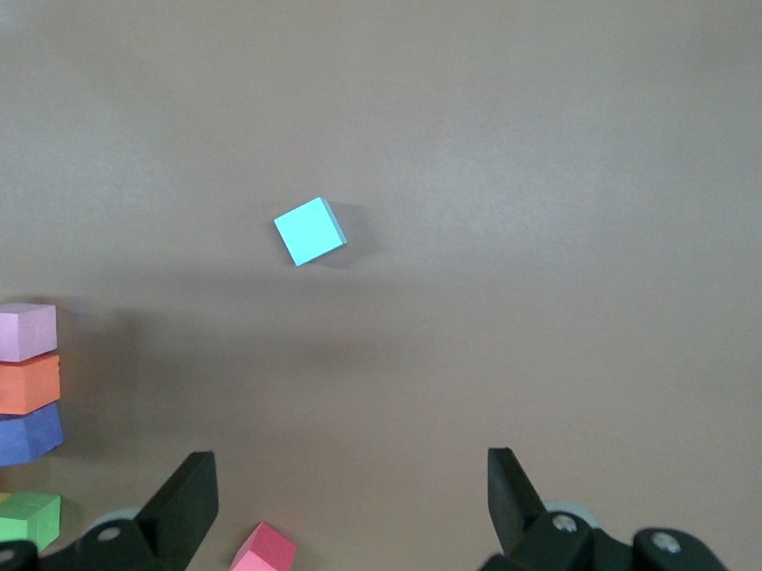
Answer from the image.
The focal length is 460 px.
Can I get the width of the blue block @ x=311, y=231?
roughly 0.063 m
